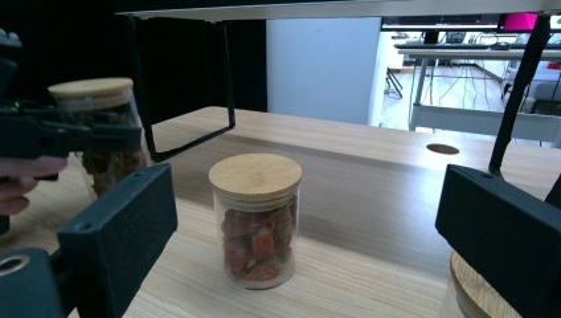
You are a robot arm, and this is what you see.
What depth does the camera see the surface at [265, 51] at? approximately 1.75 m
Tell me by how much the surface at [316, 36] is farther from the camera than the surface at [459, 48]. approximately 0.46 m
Is the surface at [307, 232] in front of the surface at [138, 51], as seen from the camera? Answer yes or no. yes
The surface at [316, 276] nearer to the lens than the surface at [345, 70]? Answer yes or no. yes
how far is the surface at [316, 276] from the surface at [265, 51] in real life approximately 1.68 m
Length of the straight line joining the surface at [459, 48] and the surface at [345, 70]? approximately 0.68 m
Judging from the image, how far is the surface at [307, 232] from the surface at [316, 36]? approximately 1.88 m
